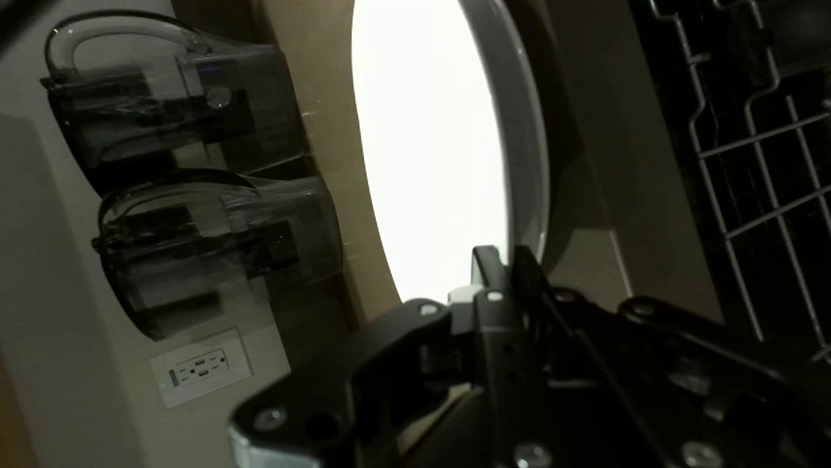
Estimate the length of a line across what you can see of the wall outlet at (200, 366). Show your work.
Real size ~ 7.7 cm
Edges: (191, 343), (210, 392)
Size in pixels = sqrt((210 - 191)**2 + (392 - 343)**2) = 53 px
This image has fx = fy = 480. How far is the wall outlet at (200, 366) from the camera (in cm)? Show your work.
Distance = focal length * real size / size in pixels = 480 * 7.7 / 53 = 69.7 cm
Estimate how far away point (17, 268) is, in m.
0.634
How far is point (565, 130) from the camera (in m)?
0.179
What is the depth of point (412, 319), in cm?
11.6
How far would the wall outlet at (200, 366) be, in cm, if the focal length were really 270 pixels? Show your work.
Distance = focal length * real size / size in pixels = 270 * 7.7 / 53 = 39.2 cm
